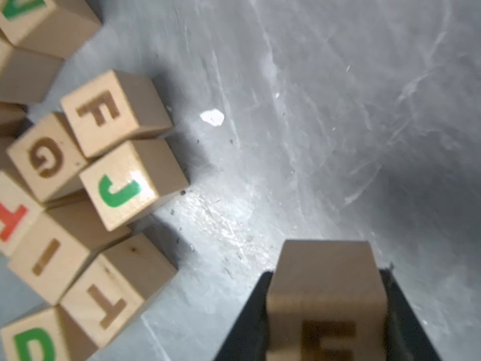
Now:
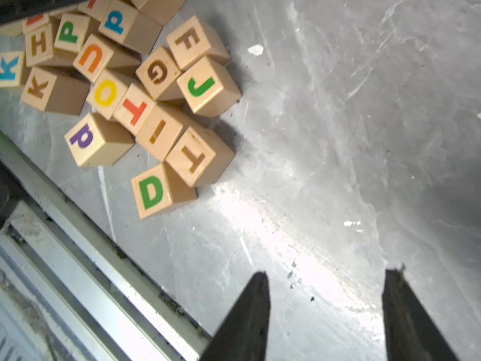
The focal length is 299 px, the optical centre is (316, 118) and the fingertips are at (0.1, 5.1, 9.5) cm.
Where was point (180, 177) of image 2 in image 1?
[85, 333]
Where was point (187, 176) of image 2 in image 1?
[97, 333]
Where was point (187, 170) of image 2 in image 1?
[96, 323]
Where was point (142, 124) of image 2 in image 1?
[19, 241]
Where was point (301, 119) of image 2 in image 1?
[277, 229]
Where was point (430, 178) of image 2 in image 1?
[448, 325]
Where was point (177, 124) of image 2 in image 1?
[79, 248]
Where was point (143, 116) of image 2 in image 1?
[21, 228]
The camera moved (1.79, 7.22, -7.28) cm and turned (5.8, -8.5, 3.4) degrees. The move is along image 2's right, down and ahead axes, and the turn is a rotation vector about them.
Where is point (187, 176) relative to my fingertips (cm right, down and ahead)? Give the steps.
In image 1: (97, 333)
Lens distortion: small
With the camera's turn undone = (97, 333) rotated by (-5.8, 8.5, -3.4) degrees = (158, 371)
Disparity in y = 371 − 176 = 195 px
Pixels from centre = 371 − 118 = 253 px
Depth = (focal length × move down − pixels from centre × move ahead) ÷ disparity = (299 × 7.22 − 253 × (-7.28)) ÷ 195 = (2158.78 − (-1841.84)) ÷ 195 = 4000.62 ÷ 195 = 20.5 cm
Right of the camera ≈ -8.9 cm
Down from the camera ≈ 3.8 cm
From the fingertips = (right, down, depth) − fingertips = (-8.9, 3.8, 20.5) − (0.1, 5.1, 9.5) = (-9.0, -1.3, 11.0) cm
Is that point where the fingertips would close? no
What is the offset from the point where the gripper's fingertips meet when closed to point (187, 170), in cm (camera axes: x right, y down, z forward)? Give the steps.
In image 1: (96, 323)
Lens distortion: small
With the camera's turn undone = (96, 323) rotated by (-5.8, 8.5, -3.4) degrees = (157, 361)
Disparity in y = 361 − 170 = 191 px
Pixels from centre = 361 − 118 = 243 px
Depth = (focal length × move down − pixels from centre × move ahead) ÷ disparity = (299 × 7.22 − 243 × (-7.28)) ÷ 191 = (2158.78 − (-1769.04)) ÷ 191 = 3927.82 ÷ 191 = 20.6 cm
Right of the camera ≈ -9.0 cm
Down from the camera ≈ 3.3 cm
From the fingertips = (right, down, depth) − fingertips = (-9.0, 3.3, 20.6) − (0.1, 5.1, 9.5) = (-9.1, -1.8, 11.1) cm
Is that point where the fingertips would close? no
